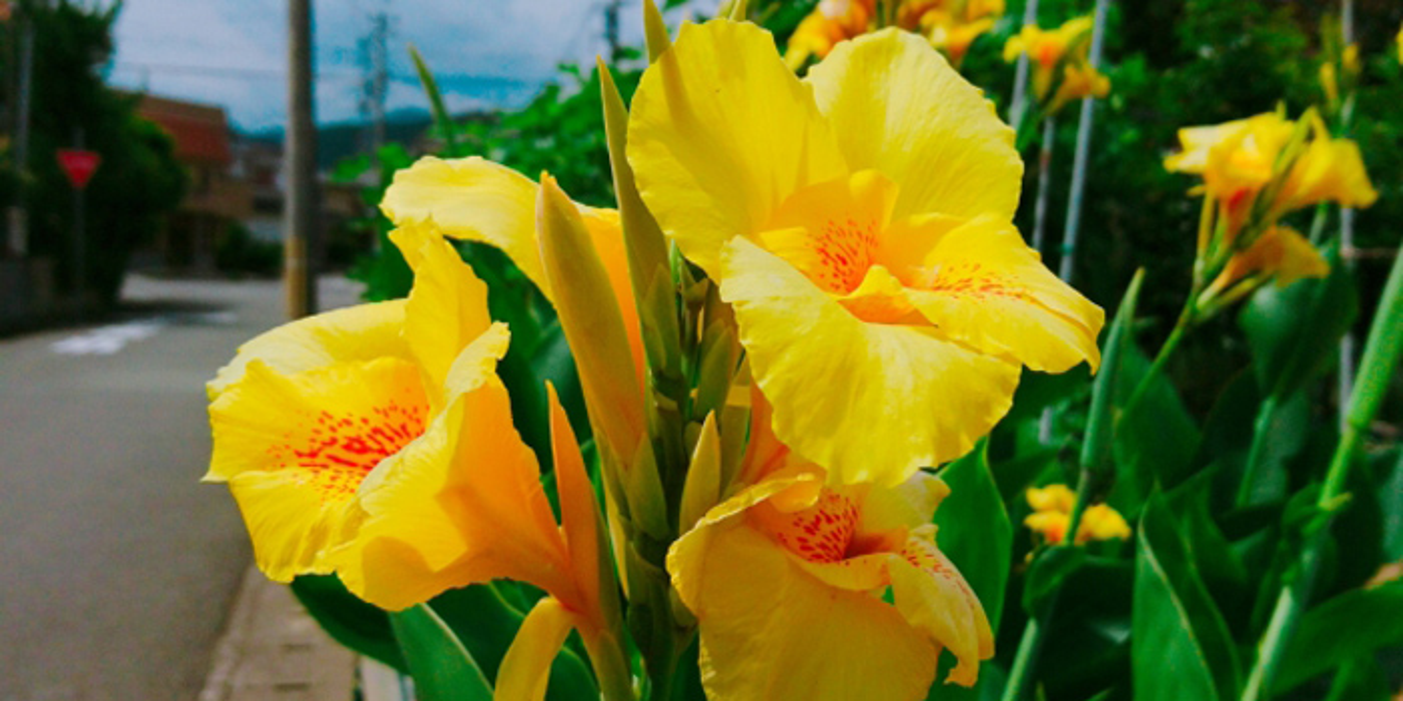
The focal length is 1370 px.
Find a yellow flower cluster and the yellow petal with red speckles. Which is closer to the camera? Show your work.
Yellow flower cluster: at (1265, 195), depth ≈ 62.1 cm
Yellow petal with red speckles: at (858, 377), depth ≈ 29.7 cm
Comparison: 29.7 < 62.1
Answer: yellow petal with red speckles
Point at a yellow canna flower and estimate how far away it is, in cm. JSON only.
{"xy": [856, 239], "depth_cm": 34.0}
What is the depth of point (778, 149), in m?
0.336
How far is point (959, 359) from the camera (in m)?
0.305
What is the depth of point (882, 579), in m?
0.328
